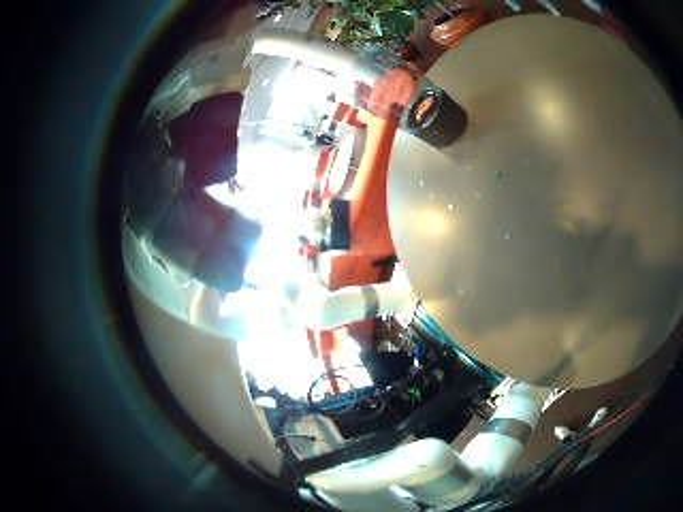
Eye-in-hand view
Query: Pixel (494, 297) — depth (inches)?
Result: 9.3
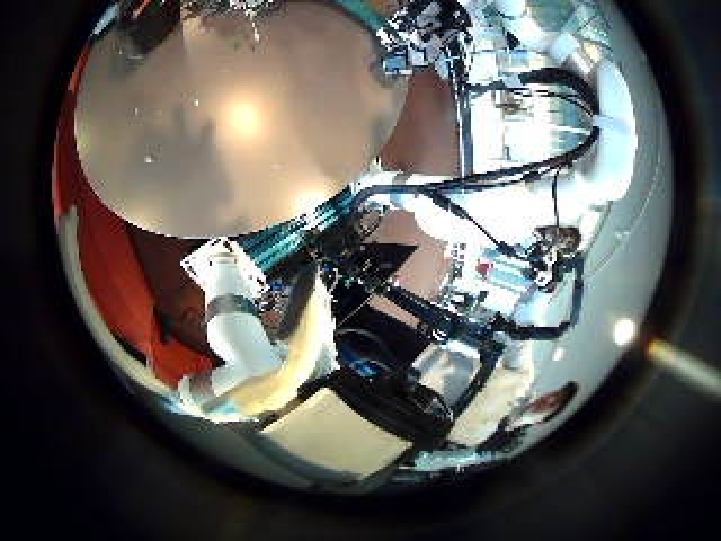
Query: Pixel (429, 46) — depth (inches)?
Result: 12.7
